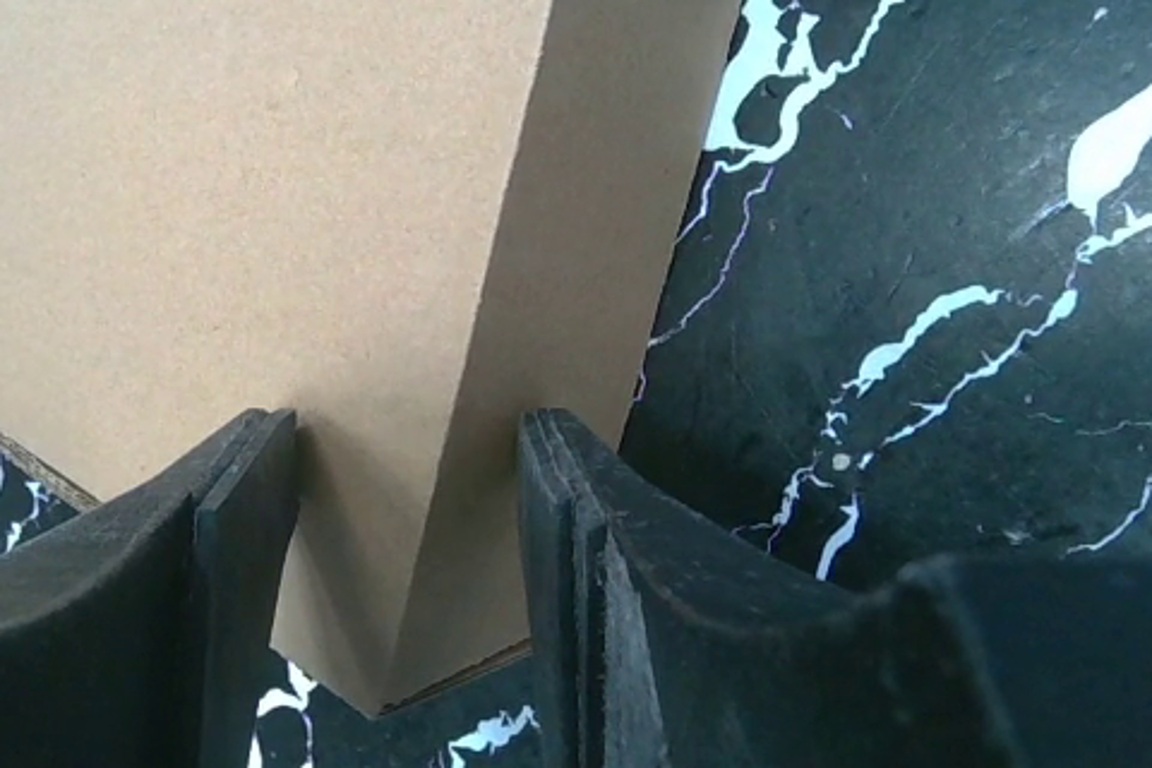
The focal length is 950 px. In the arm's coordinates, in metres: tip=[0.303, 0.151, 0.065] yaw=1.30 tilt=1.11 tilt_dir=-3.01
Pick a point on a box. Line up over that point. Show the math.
Box: at (325, 42)
Where the gripper would land: (401, 427)
Error right in the picture ≈ -0.005 m
Error up in the picture ≈ 0.060 m
Picture right, in the arm's axes = (cos(yaw), sin(yaw)) = (cos(1.30), sin(1.30)) = (0.267, 0.964)
Picture up, in the arm's axes = (-sin(yaw), cos(yaw)) = (-0.964, 0.267)
Move = error right × picture right + error up × picture up = -0.005 × (0.267, 0.964) + 0.060 × (-0.964, 0.267) = (-0.059, 0.011) m
Target = tip + move = (0.303, 0.151) + (-0.059, 0.011) = (0.244, 0.162) m
Length of the move = √((-0.059)² + 0.011²) = 0.060 m
Lined up before the move (within 0.02 m)? 0.060 ≥ 0.02, so no
